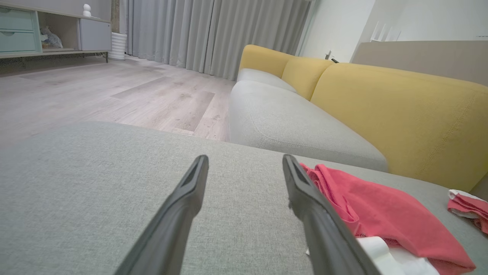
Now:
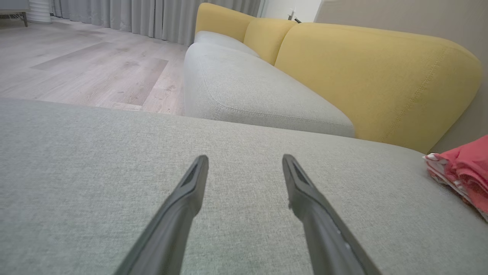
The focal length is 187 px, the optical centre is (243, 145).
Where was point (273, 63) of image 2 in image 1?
[310, 99]
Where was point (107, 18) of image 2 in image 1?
[167, 57]
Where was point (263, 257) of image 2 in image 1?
[300, 233]
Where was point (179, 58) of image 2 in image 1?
[224, 91]
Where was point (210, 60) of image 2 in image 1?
[254, 97]
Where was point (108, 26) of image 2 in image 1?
[167, 63]
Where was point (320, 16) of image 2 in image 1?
[356, 57]
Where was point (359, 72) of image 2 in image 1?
[392, 111]
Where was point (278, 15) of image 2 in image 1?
[316, 54]
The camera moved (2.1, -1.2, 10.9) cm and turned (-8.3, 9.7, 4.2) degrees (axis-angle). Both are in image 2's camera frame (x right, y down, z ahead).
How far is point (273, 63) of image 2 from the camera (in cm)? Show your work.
Match in image 1: (310, 99)
Lens distortion: small
With the camera's turn undone = (310, 99) rotated by (8.3, -9.7, -4.2) degrees = (274, 68)
Shift in y = 68 − 63 = 5 px, too small to triangulate
Estimated depth ≈ 154.4 cm
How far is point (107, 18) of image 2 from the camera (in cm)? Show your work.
Match in image 1: (167, 57)
Lens distortion: too large to triangulate
Estimated depth ≈ 266.1 cm
